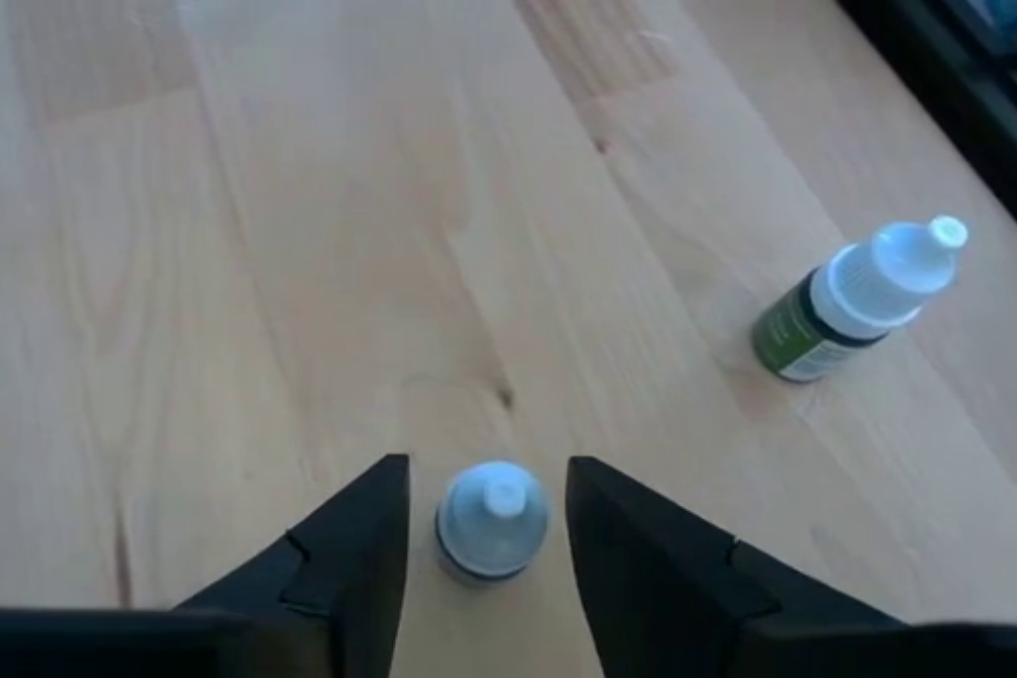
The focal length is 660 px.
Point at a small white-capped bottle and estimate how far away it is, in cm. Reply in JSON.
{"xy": [856, 299], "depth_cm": 12.0}
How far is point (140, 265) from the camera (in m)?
0.159
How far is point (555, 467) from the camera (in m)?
0.142
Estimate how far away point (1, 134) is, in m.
0.173
